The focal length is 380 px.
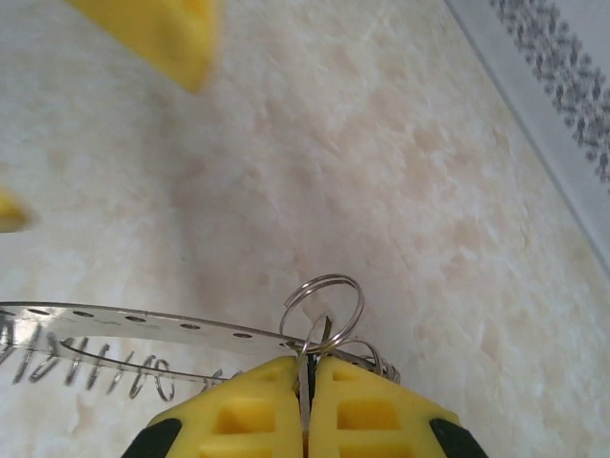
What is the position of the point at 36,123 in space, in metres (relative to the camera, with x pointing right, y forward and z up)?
(-0.228, 0.319, 0.089)

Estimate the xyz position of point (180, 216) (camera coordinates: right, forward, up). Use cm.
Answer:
(-10.9, 33.2, 1.1)

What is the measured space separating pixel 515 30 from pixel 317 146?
430 millimetres

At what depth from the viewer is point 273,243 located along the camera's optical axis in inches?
13.89

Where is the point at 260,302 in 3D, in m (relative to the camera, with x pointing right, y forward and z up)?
(-0.039, 0.326, -0.063)

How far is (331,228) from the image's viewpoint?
38.2 centimetres

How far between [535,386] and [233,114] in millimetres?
427

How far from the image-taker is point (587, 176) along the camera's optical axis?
542mm

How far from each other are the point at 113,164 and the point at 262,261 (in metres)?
0.155

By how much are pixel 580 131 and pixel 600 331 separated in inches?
11.10

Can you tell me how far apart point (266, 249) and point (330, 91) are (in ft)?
0.745

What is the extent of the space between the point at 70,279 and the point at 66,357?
0.187 feet

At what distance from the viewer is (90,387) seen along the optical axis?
0.849ft

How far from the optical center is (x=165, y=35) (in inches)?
3.34

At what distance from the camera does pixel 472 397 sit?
36.2 cm

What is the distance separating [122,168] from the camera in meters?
0.330

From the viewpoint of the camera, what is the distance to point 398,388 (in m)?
0.074

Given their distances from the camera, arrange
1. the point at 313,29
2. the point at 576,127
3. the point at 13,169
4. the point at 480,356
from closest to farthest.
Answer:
the point at 13,169, the point at 480,356, the point at 313,29, the point at 576,127

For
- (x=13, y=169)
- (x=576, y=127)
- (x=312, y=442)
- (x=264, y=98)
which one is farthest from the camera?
(x=576, y=127)

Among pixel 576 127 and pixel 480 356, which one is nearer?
pixel 480 356

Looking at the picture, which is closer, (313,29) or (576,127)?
(313,29)

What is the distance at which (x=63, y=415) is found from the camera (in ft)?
0.813

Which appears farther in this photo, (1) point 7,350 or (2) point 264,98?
(2) point 264,98
